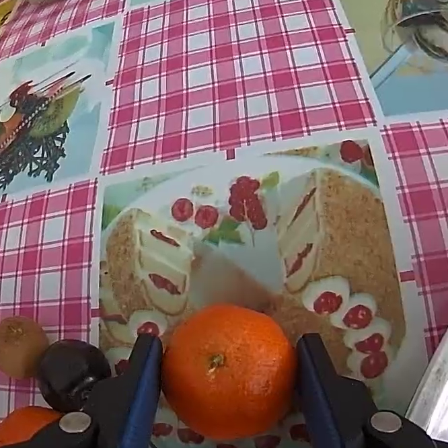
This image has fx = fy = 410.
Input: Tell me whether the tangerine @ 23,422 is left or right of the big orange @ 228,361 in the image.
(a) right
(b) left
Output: b
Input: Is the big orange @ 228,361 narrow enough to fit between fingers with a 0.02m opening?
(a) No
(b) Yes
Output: a
